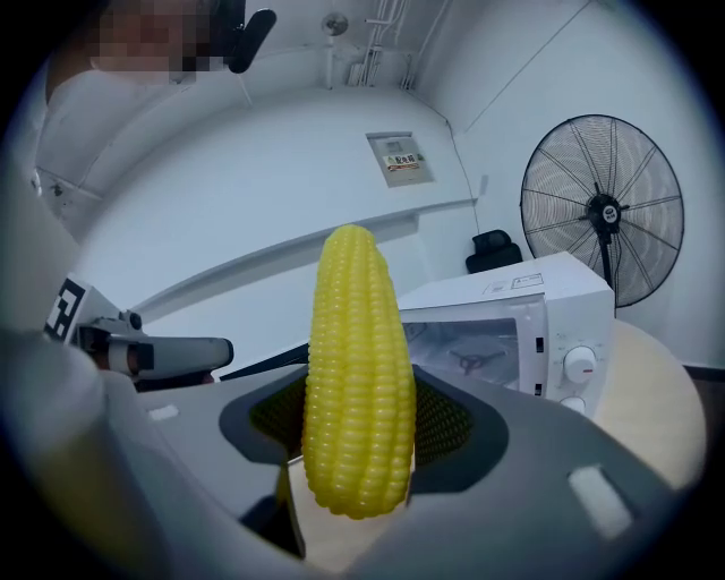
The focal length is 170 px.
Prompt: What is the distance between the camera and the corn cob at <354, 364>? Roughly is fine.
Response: 7 centimeters

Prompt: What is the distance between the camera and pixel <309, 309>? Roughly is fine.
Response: 117 centimeters

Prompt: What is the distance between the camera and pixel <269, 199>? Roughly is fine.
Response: 100 centimeters

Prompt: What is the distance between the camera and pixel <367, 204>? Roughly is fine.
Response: 112 centimeters

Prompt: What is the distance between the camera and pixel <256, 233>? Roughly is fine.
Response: 98 centimeters

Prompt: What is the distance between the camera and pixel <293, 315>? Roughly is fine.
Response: 115 centimeters

